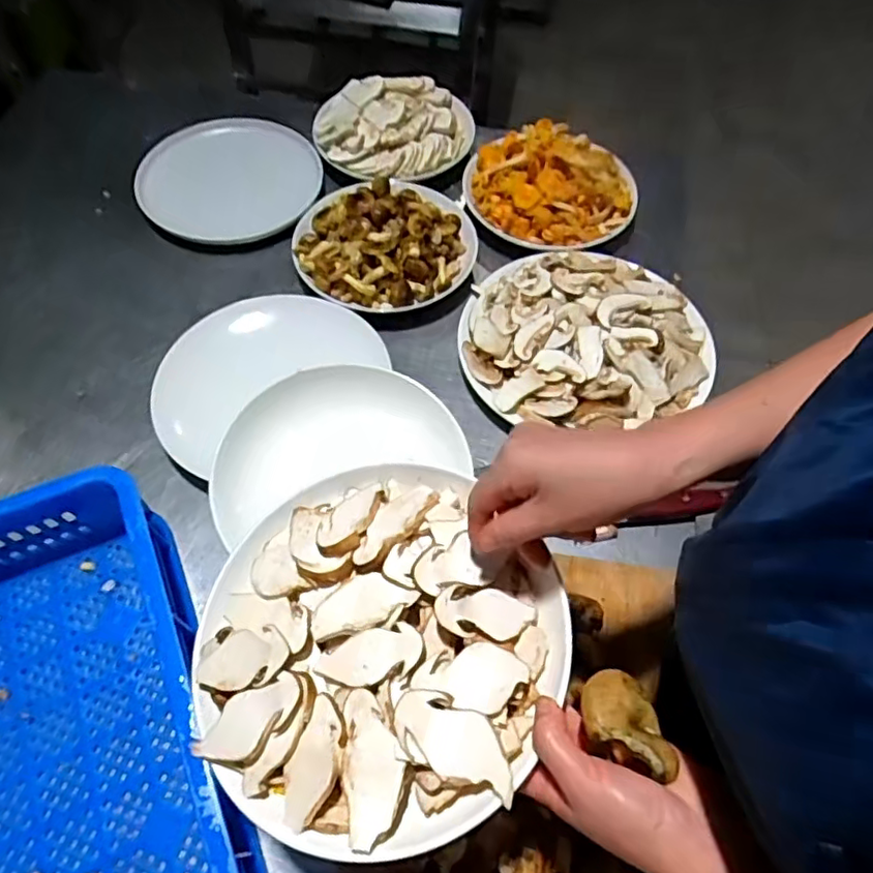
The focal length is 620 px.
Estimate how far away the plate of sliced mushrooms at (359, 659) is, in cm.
40.5
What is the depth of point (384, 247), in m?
0.789
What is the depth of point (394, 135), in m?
0.918
